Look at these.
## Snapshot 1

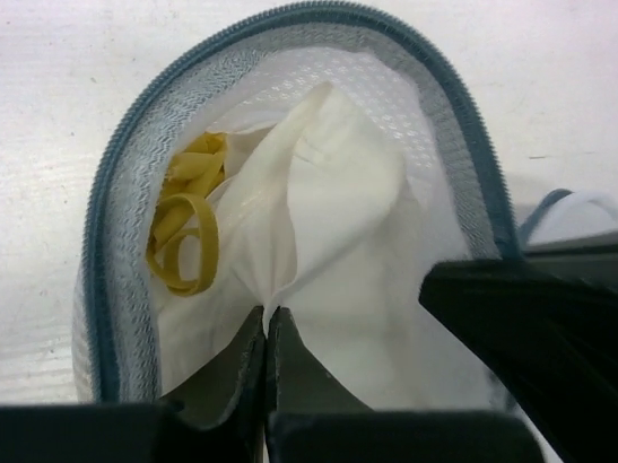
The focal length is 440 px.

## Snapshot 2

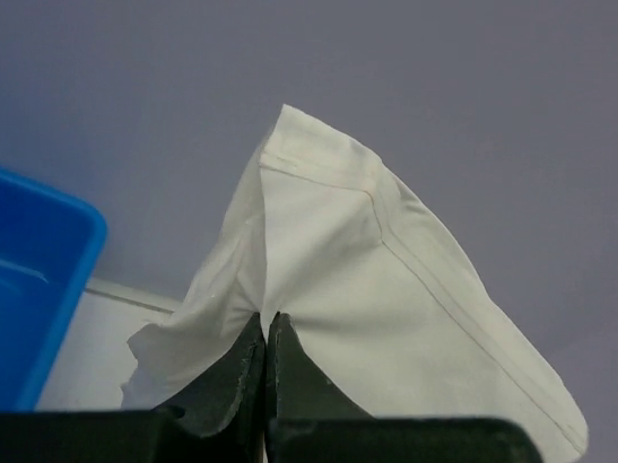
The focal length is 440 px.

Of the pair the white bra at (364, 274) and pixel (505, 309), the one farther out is pixel (505, 309).
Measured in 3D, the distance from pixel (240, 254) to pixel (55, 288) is 51 centimeters.
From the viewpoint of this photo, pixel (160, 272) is 62 centimeters away.
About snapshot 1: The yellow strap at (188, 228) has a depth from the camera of 14 centimeters.
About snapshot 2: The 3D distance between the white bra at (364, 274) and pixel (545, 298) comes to 70 centimeters.
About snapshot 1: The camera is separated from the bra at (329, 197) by 15 centimeters.
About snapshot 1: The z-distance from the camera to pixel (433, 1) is 24 centimeters.
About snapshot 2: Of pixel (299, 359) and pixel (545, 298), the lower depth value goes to pixel (299, 359).
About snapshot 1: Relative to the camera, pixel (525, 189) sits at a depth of 25 centimeters.
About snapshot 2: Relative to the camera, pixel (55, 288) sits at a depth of 55 centimeters.
